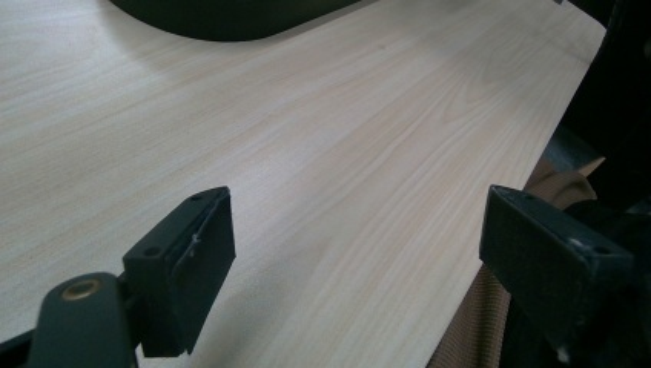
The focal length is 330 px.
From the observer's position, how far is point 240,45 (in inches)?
8.71

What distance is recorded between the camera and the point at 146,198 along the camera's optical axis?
15.0cm

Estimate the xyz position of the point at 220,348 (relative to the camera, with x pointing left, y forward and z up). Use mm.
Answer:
(40, 128, -64)

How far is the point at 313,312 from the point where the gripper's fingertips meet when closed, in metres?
0.06

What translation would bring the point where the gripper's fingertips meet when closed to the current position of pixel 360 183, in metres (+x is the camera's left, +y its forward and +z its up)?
(-0.010, 0.078, 0.007)

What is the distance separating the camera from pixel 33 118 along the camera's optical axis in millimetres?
153

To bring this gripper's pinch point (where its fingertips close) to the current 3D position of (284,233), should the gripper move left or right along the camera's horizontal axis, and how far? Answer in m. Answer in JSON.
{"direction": "left", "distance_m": 0.030}

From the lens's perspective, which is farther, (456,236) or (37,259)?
(456,236)

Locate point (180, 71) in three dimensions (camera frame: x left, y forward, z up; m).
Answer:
(0.084, 0.194, 0.066)

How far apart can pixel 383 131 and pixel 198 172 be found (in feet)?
0.39

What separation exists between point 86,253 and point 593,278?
0.16 m

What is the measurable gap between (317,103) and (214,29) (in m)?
0.08

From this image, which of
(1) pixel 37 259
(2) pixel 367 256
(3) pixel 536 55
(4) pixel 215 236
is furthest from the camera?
(3) pixel 536 55

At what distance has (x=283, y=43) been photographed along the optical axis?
23.5 centimetres

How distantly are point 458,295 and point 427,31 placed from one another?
0.798ft

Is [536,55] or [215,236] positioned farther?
[536,55]

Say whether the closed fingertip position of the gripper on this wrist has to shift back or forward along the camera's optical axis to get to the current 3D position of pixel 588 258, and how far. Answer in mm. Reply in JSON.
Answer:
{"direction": "back", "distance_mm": 52}

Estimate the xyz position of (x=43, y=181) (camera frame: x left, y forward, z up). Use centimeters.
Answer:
(11.9, 14.0, 0.1)

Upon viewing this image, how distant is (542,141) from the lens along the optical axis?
0.882 ft

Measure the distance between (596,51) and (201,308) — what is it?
1.781 ft

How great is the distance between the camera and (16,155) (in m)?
0.14

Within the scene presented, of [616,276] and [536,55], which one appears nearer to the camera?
[616,276]

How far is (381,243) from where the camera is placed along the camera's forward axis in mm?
174

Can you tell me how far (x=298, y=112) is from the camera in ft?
0.67

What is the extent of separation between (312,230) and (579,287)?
4.61 inches

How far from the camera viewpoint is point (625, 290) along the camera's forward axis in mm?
61

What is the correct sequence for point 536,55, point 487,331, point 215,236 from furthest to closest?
point 536,55 > point 487,331 > point 215,236
